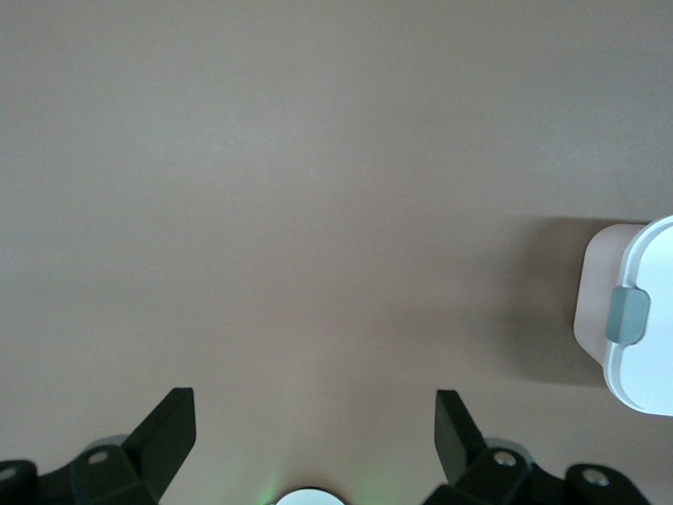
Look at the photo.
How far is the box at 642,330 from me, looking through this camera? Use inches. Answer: Maybe 17.8in.
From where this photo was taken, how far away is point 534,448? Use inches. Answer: About 25.7in from the camera.
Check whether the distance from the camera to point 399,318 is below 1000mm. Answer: yes
